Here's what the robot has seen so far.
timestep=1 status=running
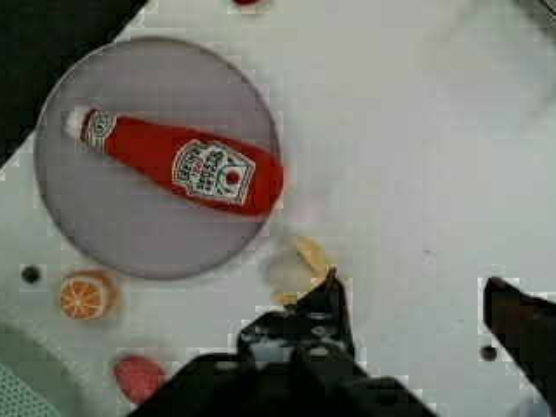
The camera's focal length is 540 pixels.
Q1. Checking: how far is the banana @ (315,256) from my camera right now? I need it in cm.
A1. 56.3 cm

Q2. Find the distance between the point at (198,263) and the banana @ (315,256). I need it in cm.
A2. 12.3 cm

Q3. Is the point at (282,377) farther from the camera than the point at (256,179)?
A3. no

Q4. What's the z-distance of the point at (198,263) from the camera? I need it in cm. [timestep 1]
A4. 57.6 cm

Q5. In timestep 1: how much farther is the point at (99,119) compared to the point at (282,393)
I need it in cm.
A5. 45.2 cm

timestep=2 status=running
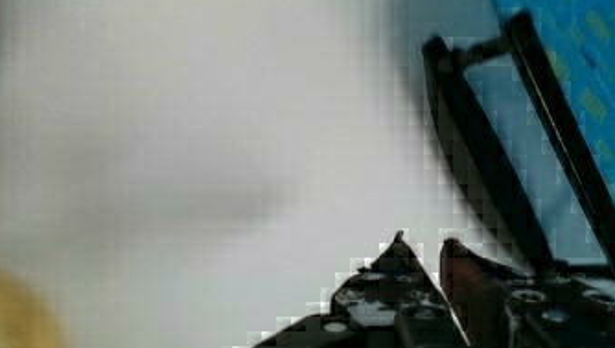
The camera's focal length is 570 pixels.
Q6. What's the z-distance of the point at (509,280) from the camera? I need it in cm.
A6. 13.7 cm

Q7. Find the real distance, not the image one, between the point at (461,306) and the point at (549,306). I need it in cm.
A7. 4.0 cm

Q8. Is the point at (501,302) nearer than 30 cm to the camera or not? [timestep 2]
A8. yes

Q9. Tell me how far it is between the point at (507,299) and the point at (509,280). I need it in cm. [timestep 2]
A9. 1.1 cm

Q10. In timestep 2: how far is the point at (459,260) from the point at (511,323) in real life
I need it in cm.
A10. 3.5 cm

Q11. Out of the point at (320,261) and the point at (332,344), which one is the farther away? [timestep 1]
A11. the point at (320,261)

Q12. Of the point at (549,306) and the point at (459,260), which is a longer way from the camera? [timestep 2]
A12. the point at (459,260)

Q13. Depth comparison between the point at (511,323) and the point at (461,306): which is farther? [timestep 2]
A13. the point at (461,306)

